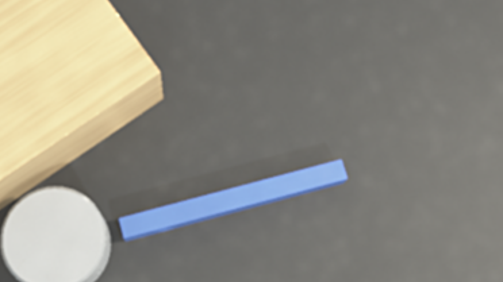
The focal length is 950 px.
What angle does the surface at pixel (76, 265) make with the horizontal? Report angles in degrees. 0 deg
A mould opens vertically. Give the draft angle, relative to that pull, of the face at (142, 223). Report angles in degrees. 90 deg
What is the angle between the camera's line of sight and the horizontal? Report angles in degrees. 77 deg
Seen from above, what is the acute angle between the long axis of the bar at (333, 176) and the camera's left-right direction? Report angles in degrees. 16 deg
